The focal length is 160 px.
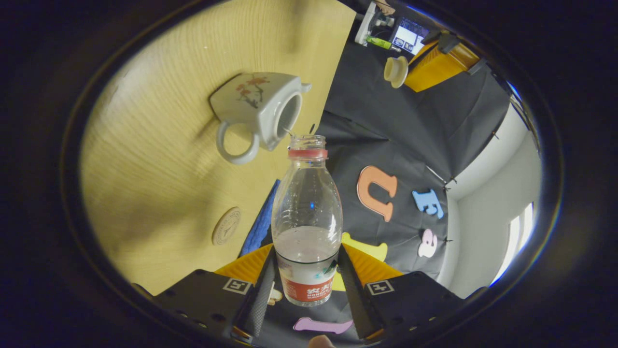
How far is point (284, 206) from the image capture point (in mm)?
115

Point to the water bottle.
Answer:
(307, 218)

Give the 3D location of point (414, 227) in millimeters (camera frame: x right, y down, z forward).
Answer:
(716, 392, 839)

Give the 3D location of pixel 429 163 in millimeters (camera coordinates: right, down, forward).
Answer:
(1104, -145, 1115)

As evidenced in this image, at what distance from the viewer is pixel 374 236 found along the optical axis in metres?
0.726

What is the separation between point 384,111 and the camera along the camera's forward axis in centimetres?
83.2

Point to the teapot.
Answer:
(258, 109)

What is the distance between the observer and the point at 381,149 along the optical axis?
106.5 cm

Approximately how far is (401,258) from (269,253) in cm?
95.1

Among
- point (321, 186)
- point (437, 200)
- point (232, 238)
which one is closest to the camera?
point (321, 186)

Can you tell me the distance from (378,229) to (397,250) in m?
0.222

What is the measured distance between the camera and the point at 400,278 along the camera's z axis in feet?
0.217

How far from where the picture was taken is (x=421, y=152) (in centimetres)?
103.2

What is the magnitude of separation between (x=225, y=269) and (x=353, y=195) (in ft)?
2.578

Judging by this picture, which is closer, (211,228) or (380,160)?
(211,228)

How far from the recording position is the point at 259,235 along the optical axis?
0.613m

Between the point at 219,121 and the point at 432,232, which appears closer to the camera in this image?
the point at 219,121

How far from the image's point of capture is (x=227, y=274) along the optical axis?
3.01 inches

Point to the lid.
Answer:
(395, 71)

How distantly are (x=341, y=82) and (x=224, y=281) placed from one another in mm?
1065
